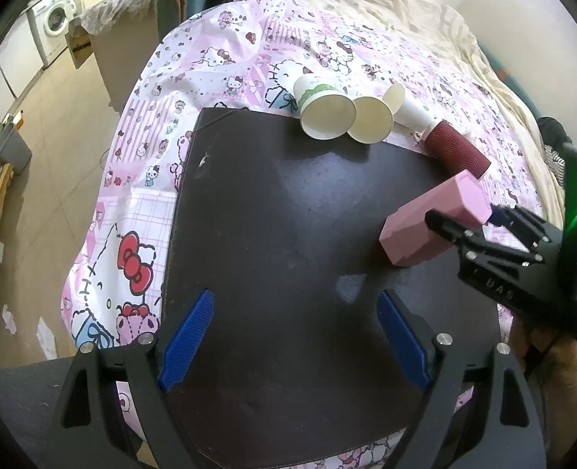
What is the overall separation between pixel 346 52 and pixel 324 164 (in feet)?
1.182

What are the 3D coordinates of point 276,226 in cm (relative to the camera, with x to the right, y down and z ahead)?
(-1.2, -0.8, 22.7)

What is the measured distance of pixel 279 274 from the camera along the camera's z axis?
8.34 inches

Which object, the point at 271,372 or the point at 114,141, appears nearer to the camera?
the point at 271,372

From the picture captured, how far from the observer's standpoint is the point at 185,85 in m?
0.249

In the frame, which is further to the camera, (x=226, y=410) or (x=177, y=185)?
(x=177, y=185)

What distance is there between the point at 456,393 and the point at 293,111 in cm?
33.1

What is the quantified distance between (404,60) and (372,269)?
0.600 metres

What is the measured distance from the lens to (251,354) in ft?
0.590

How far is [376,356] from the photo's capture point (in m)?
0.207

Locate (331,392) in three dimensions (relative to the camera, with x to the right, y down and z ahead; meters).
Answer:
(0.040, 0.152, 0.183)

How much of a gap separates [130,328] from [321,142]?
0.293 meters

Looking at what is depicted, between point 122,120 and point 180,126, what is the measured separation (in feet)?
0.326

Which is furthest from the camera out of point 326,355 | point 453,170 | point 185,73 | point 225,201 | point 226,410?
point 453,170

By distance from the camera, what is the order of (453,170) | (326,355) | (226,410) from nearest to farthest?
(226,410) < (326,355) < (453,170)

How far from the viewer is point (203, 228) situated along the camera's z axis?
0.681 feet

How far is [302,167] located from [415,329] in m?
0.219

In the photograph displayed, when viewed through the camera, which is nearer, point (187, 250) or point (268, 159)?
point (187, 250)

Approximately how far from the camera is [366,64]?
0.394m

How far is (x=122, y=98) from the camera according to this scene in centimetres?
58.9

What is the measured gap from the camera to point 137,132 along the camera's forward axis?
233 mm

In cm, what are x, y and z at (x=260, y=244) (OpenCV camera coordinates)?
(-2.6, 0.9, 21.7)

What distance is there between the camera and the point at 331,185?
0.261 meters
